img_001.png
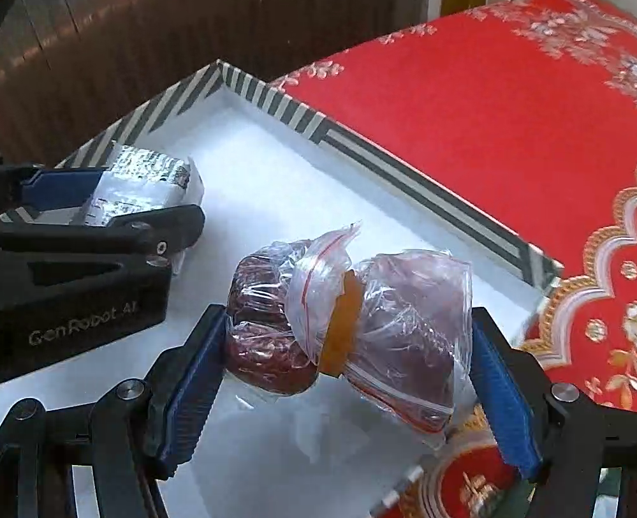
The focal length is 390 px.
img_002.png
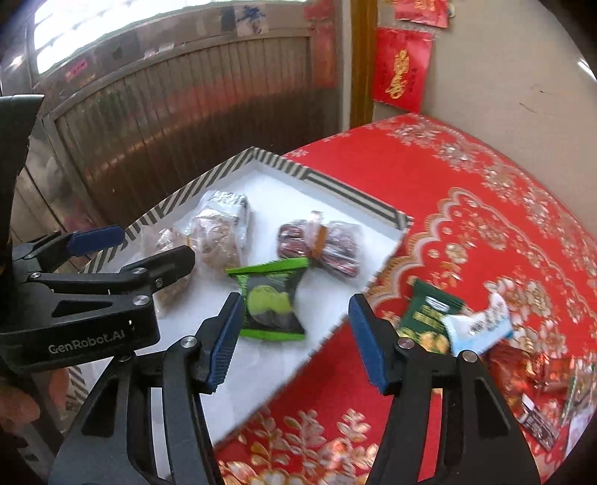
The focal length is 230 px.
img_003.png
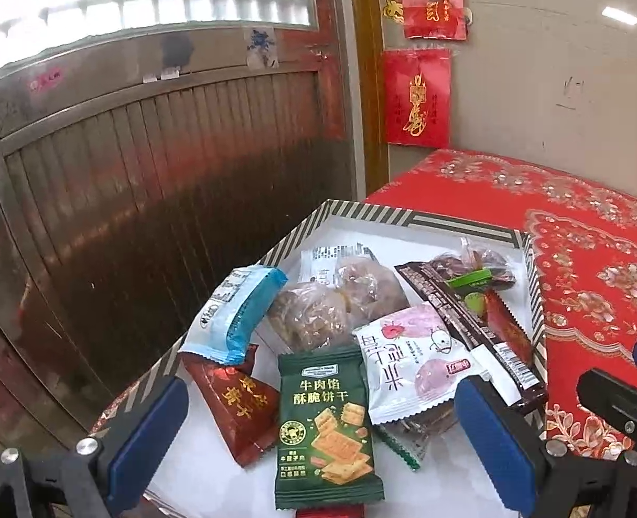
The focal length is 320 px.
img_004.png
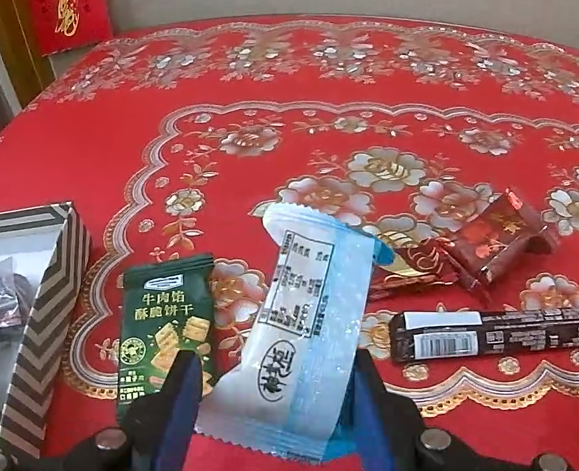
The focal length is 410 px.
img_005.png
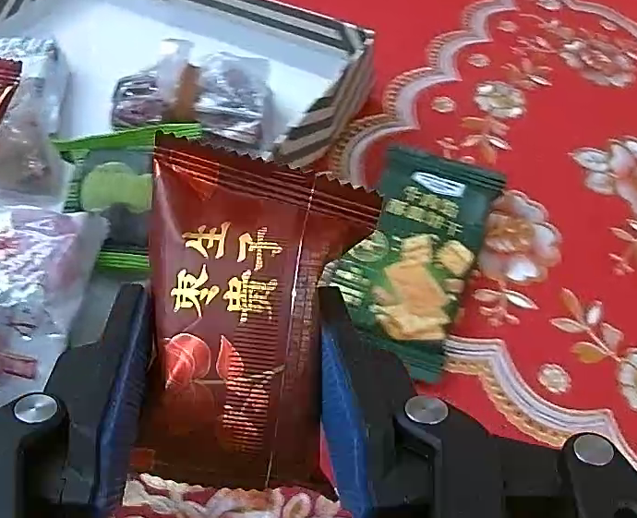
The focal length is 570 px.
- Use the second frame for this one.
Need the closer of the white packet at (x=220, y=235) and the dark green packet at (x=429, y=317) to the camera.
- Going with the dark green packet.
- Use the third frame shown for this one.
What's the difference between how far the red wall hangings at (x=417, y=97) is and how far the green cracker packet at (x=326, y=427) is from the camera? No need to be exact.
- About 22in further away.
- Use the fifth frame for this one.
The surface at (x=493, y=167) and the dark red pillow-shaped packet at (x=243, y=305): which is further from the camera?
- The surface at (x=493, y=167) lies farther out.
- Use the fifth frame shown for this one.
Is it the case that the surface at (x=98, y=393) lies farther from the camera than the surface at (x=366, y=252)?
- No
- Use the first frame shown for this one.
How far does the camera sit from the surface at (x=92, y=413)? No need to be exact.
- Somewhere near 3in.
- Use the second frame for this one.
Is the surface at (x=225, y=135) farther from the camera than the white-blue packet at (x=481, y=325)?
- Yes
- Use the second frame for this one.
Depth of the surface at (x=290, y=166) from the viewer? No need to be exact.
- Maybe 10in.
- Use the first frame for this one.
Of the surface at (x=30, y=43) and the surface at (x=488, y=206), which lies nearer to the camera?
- The surface at (x=488, y=206), it seems.
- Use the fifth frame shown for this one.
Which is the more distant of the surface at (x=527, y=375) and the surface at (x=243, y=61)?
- I think the surface at (x=243, y=61).
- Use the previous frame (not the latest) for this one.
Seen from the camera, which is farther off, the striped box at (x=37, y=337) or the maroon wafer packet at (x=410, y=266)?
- The maroon wafer packet sits farther back.
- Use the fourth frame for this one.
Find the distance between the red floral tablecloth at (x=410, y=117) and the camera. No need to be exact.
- The camera is 13in from the red floral tablecloth at (x=410, y=117).
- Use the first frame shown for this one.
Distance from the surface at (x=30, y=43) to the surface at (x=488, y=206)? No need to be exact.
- Estimated: 17in.
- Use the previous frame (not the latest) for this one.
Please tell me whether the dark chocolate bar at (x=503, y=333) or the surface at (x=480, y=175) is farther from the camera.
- Looks like the surface at (x=480, y=175).
